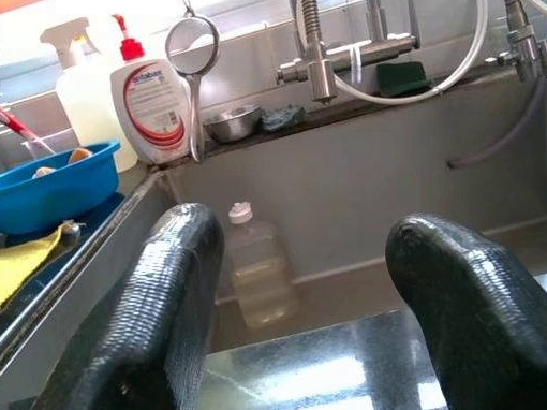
Prompt: does the camera sit more than 400 millimetres from the bottle @ (x=255, y=279)
True or false?
Response: true

Prompt: hey which is further back, the point at (x=12, y=317) or the point at (x=533, y=148)
Response: point at (x=533, y=148)

Prompt: In this picture, how far from the camera is the point at (x=321, y=277)? Measure in mm. Just the number.
Response: 641

Prompt: Could you tell me how far apart the bottle @ (x=255, y=279) and the point at (x=533, y=148) really are? Measure in mm. Just the number.
Response: 411

Prompt: Depth of the point at (x=545, y=131) from the viewer? Measure in mm. Just the number.
Response: 563

Prompt: what depth is the point at (x=422, y=145) at
Measure in mm. Just the number.
Response: 573

Prompt: Give me the depth of the point at (x=251, y=70). Measure in mm. Just the number.
Response: 601

